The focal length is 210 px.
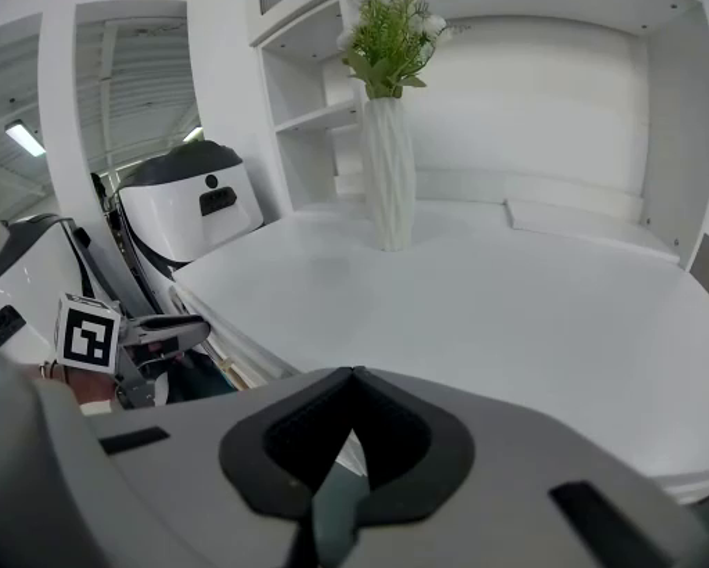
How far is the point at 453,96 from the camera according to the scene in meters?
0.395

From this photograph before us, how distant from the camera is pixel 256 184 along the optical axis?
988mm

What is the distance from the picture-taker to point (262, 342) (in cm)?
18.8

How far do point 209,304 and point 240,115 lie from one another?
1.079 metres

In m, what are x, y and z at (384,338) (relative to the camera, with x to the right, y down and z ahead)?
(0.026, 0.047, 0.178)

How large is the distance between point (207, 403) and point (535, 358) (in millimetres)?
210

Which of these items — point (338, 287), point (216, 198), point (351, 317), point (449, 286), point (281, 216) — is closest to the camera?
point (351, 317)

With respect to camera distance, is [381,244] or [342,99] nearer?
[381,244]

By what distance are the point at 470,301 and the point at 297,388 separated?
18.4cm

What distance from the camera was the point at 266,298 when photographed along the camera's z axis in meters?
0.250

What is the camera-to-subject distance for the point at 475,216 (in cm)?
40.6

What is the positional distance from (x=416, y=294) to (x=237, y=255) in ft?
1.159

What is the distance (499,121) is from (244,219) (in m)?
0.950

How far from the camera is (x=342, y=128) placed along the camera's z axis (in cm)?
58.8

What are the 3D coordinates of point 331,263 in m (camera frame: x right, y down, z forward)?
(-0.034, -0.029, 0.305)

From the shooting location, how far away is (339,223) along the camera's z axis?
0.453m

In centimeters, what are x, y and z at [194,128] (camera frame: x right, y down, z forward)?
(-367.4, -350.0, 333.2)

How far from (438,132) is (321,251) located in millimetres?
477

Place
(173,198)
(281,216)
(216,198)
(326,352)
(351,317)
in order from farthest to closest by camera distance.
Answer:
(281,216) → (216,198) → (173,198) → (351,317) → (326,352)

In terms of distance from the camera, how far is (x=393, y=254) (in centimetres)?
30.5

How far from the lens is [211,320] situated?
0.835ft

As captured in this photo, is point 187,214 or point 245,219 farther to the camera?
point 245,219

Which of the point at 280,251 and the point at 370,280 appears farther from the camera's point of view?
the point at 280,251
